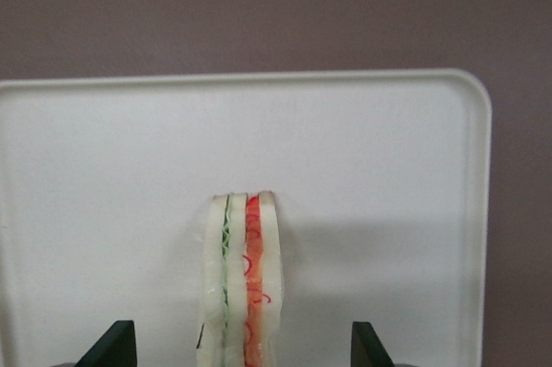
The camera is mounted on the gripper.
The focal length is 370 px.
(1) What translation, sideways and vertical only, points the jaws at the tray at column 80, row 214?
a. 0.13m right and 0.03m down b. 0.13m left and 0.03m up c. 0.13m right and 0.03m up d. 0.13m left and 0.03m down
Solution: b
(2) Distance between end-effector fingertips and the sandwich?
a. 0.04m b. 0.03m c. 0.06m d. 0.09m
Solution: c
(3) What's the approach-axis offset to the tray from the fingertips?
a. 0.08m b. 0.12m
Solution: b
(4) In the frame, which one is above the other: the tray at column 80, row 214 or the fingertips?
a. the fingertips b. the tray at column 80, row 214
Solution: b
